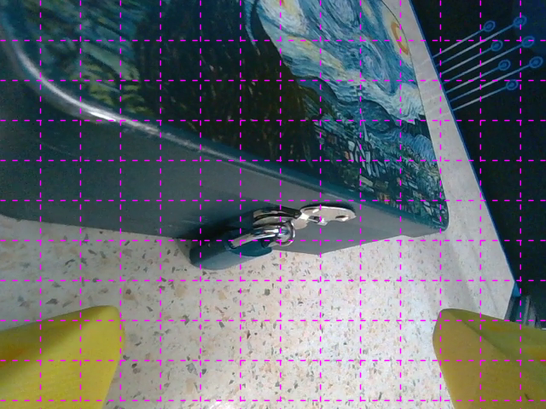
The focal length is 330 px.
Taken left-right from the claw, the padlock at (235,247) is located 16 mm to the left.
